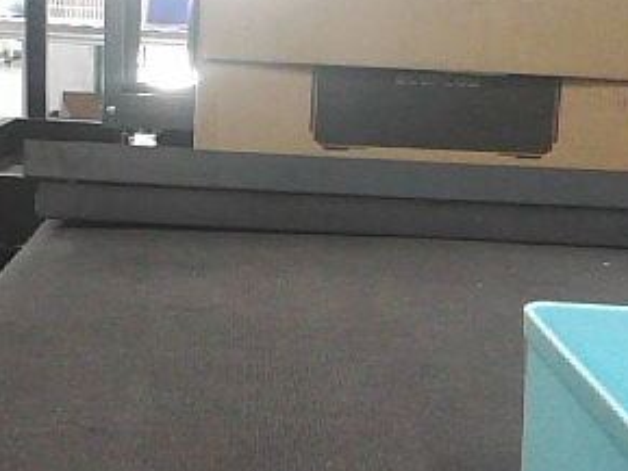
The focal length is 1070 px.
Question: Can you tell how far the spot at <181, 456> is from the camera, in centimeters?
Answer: about 55.1 centimeters

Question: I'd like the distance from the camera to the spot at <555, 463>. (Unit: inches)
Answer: about 17.9 inches

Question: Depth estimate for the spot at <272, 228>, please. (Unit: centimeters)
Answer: about 106.6 centimeters

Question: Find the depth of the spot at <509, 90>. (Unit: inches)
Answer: about 42.2 inches

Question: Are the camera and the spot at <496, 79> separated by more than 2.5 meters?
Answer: no

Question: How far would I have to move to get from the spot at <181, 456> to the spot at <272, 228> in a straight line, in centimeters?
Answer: about 52.9 centimeters

